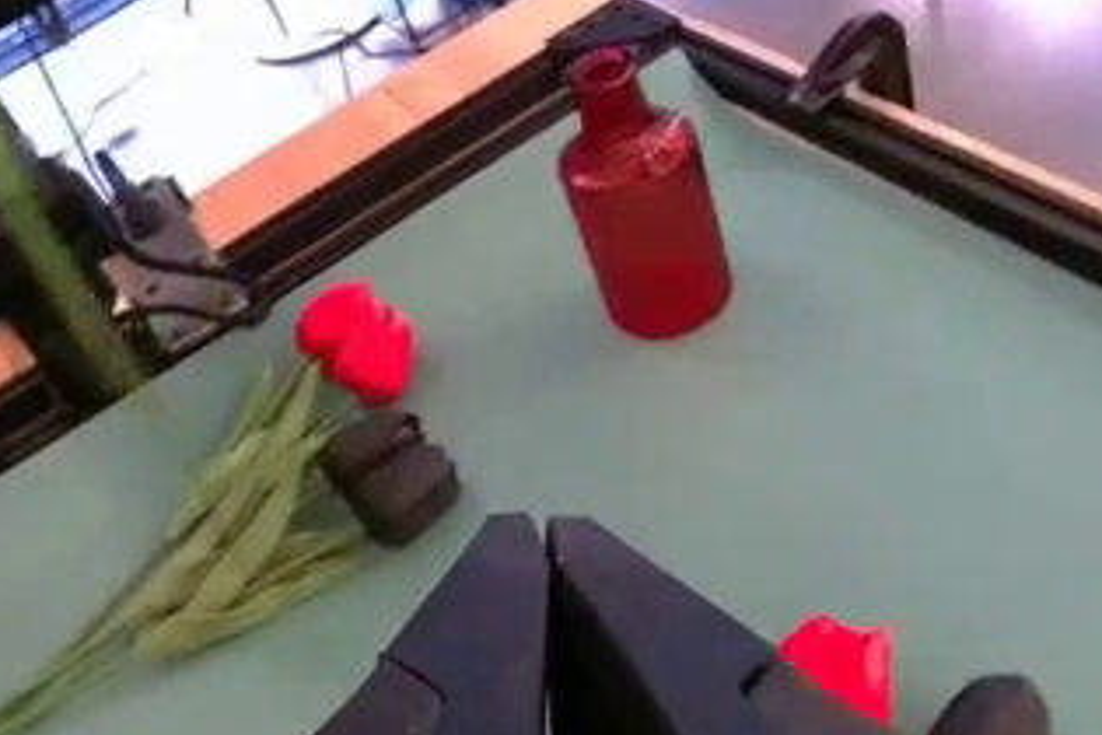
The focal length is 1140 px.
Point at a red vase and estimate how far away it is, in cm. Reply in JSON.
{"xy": [634, 180], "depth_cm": 45.9}
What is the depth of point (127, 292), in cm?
63.8
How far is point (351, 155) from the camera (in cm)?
72.0
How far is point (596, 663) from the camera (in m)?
0.081
